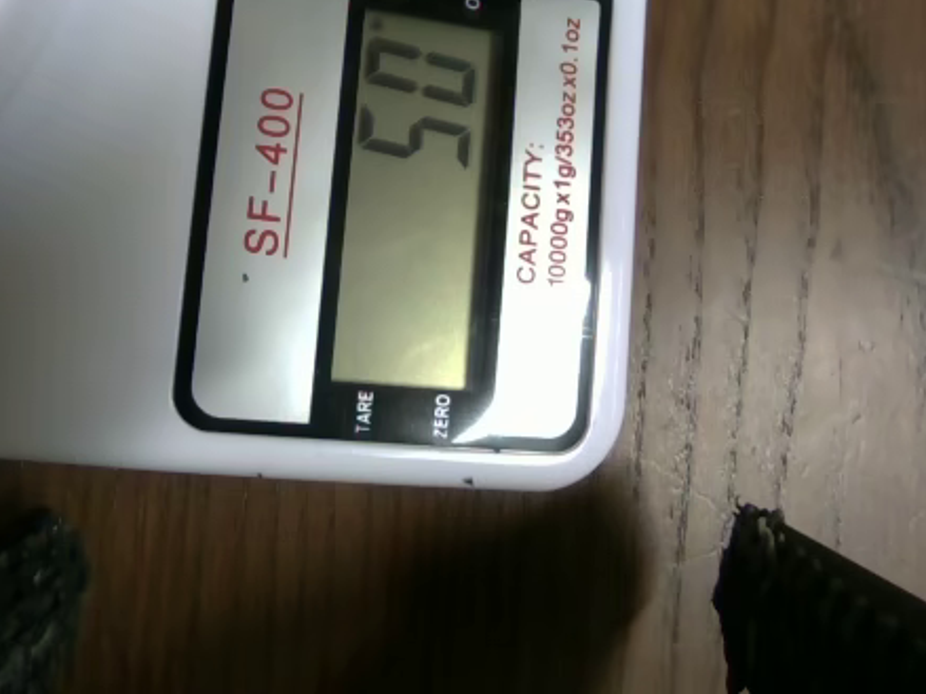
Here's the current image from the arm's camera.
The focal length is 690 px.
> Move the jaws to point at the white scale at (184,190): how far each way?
Adjust 28mm to the left and 47mm up.
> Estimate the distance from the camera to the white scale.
90mm or so.
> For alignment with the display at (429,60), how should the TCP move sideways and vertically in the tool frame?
4mm to the right and 62mm up, then it's aligned.
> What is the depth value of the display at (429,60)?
Roughly 98mm.
